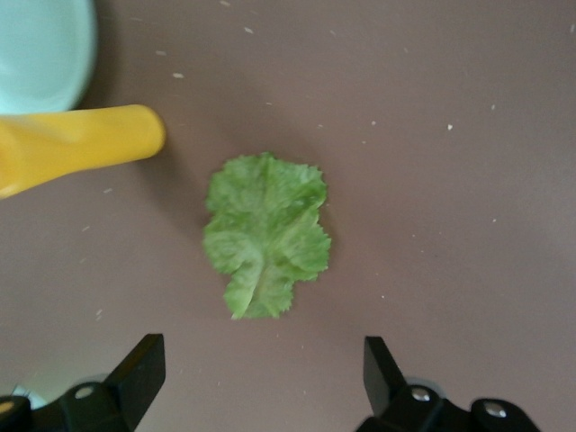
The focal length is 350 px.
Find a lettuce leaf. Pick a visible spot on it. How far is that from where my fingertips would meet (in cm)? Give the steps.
Where the fingertips would meet: pixel (267, 344), depth ≈ 16.4 cm
Lettuce leaf: pixel (266, 234), depth ≈ 30.2 cm
Ahead = object depth - fingertip depth = 30.2 - 16.4 = 13.8 cm
Right of the fingertips ≈ -1.0 cm
Down from the fingertips ≈ -4.5 cm
Straight-line distance = sqrt(ahead^2 + right^2 + down^2) = sqrt(13.8^2 + (-1.0)^2 + (-4.5)^2) = 14.5 cm
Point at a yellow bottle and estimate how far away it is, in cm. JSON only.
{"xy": [77, 148], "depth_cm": 22.8}
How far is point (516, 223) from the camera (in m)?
0.250
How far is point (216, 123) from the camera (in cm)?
29.1
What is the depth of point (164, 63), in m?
0.287
